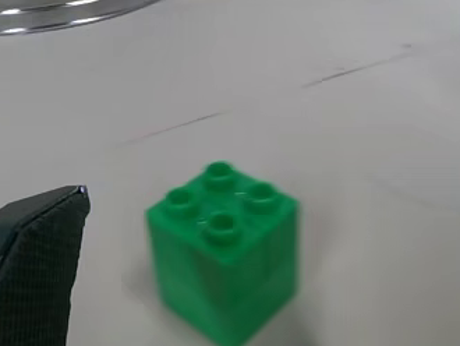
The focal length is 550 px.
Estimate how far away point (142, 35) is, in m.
0.34
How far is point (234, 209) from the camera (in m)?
0.15
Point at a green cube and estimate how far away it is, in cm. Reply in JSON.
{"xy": [222, 229], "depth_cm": 14.2}
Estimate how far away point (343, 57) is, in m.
0.29
